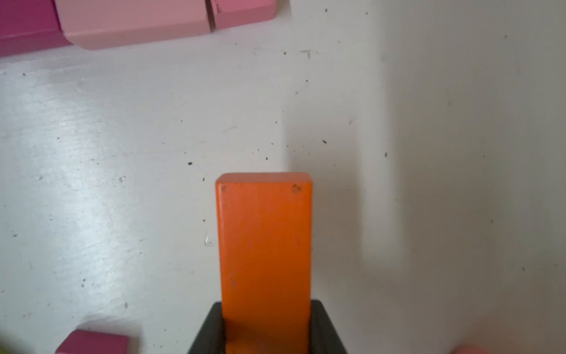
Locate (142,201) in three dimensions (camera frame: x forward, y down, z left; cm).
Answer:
(12.4, 1.2, 7.3)

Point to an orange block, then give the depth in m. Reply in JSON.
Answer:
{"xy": [264, 248], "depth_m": 0.080}

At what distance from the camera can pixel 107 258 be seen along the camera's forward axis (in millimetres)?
124

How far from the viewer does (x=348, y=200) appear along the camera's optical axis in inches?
5.92

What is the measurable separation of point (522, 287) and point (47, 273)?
0.294m

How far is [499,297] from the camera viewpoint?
0.602 feet

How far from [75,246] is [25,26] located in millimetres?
95

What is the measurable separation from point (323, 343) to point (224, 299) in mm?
33

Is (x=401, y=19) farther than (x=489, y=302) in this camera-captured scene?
No

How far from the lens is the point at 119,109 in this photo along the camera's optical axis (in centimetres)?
11.6

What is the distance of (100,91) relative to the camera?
11.4cm

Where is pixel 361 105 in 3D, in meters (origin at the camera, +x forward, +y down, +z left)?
(0.145, -0.038, -0.043)

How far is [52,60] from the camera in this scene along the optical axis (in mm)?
108

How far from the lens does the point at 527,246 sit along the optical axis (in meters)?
0.184

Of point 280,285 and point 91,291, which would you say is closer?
point 280,285

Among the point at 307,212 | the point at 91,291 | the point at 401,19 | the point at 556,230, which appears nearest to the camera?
the point at 307,212

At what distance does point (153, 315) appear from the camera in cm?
13.3

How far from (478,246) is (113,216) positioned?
0.728 ft
